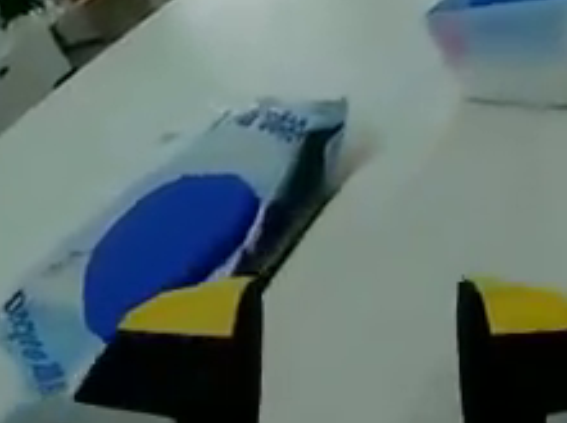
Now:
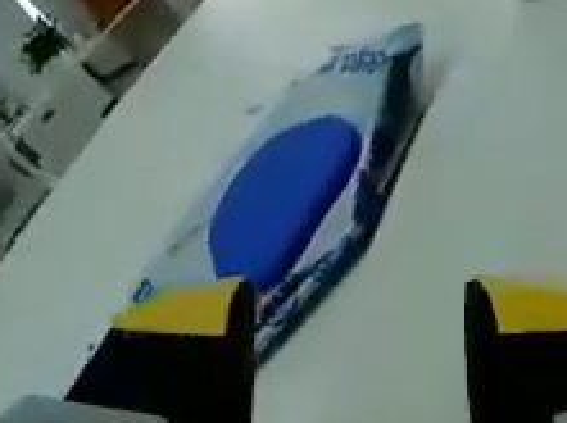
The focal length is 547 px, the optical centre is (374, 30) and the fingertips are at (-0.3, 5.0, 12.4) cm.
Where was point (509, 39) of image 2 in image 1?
[441, 138]
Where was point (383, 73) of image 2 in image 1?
[297, 145]
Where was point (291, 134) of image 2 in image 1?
[190, 183]
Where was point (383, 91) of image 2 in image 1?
[292, 164]
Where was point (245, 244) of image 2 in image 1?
[121, 284]
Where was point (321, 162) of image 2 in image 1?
[214, 221]
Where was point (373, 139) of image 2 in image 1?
[267, 213]
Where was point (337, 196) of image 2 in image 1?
[220, 263]
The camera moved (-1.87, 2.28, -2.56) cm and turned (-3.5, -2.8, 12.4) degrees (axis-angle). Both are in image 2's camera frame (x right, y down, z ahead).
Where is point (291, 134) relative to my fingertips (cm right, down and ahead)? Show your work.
Match in image 1: (190, 183)
Lens distortion: too large to triangulate
Depth by eye ≈ 31.8 cm
Right of the camera ≈ -4.9 cm
Down from the camera ≈ 6.2 cm
From the fingertips = (right, down, depth) - fingertips = (-4.9, 6.2, 31.8) - (-0.3, 5.0, 12.4) = (-4.6, 1.2, 19.4) cm
If I closed now, would that point be between the fingertips? no
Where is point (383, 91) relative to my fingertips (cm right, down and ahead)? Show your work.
Match in image 1: (292, 164)
Lens distortion: too large to triangulate
Depth by eye ≈ 28.2 cm
Right of the camera = (x - centre x) × depth / focal length = (383 - 374) × 28.2 / 547 = 0.5 cm
Down from the camera = (y - centre y) × depth / focal length = (91 - 30) × 28.2 / 547 = 3.1 cm
From the fingertips = (right, down, depth) - fingertips = (0.5, 3.1, 28.2) - (-0.3, 5.0, 12.4) = (0.8, -1.9, 15.8) cm
If I closed now, would that point be between the fingertips? no
